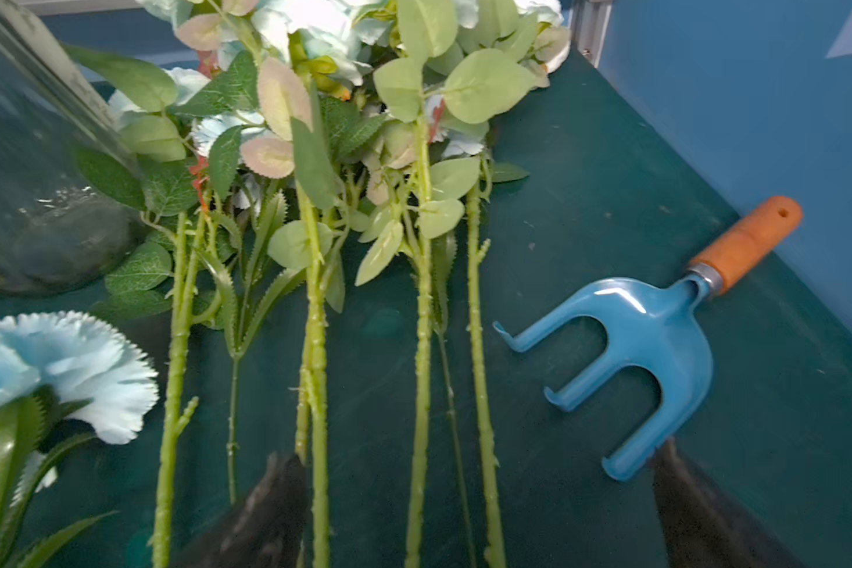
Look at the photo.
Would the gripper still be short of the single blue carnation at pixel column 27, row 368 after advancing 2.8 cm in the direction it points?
yes

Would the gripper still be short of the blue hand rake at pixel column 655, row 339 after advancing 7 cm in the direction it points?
yes

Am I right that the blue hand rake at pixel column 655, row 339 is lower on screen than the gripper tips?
no

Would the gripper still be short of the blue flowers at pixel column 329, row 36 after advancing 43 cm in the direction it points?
no

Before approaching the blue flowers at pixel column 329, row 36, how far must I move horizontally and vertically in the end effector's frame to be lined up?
8.6 cm left and 9.5 cm up

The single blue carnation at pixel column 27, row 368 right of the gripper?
no

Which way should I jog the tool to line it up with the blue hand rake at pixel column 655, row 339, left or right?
right

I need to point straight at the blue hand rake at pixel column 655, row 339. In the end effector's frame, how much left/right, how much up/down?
9.4 cm right and 3.6 cm down

